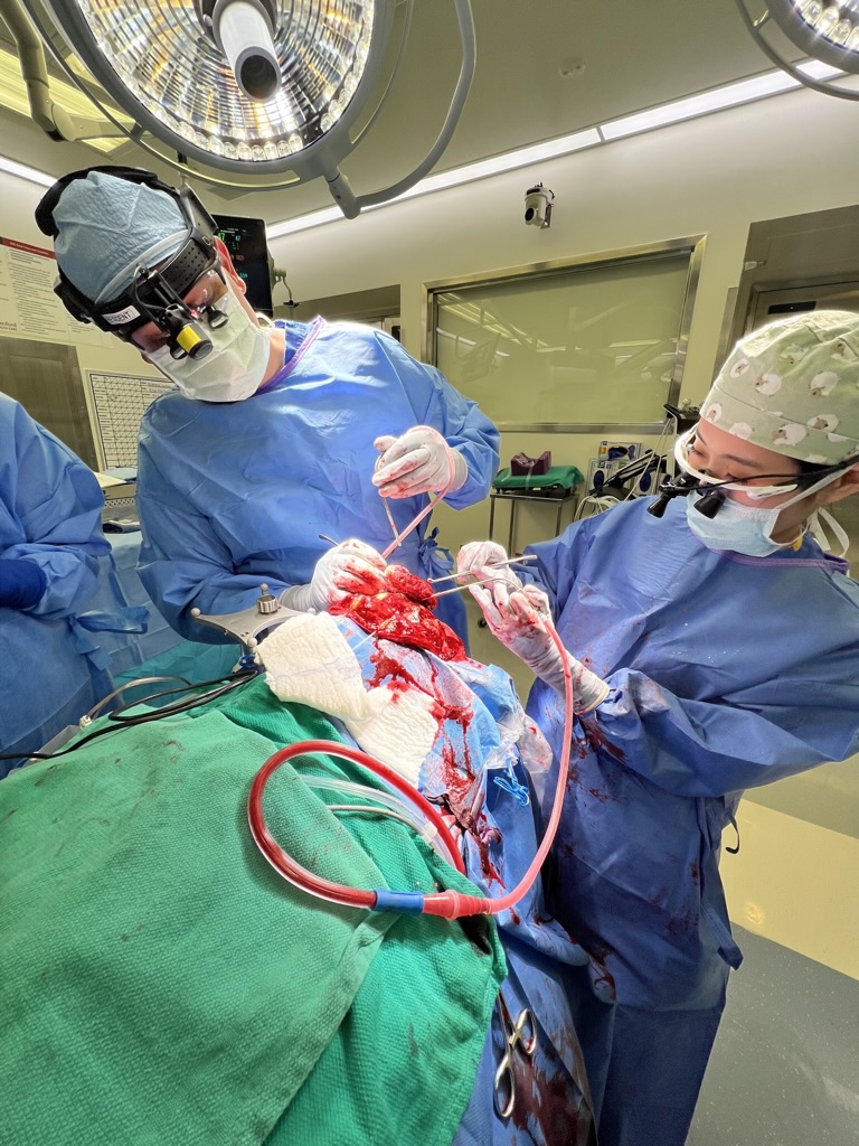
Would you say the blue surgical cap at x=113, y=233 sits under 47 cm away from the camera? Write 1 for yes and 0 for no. 0
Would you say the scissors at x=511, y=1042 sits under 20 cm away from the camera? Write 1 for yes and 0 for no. 0
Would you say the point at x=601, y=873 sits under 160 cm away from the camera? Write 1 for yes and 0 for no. 1
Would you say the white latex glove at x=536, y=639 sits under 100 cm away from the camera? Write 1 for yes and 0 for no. 1
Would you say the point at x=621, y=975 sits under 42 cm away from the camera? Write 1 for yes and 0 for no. 0
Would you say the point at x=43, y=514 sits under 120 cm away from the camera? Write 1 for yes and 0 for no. 1
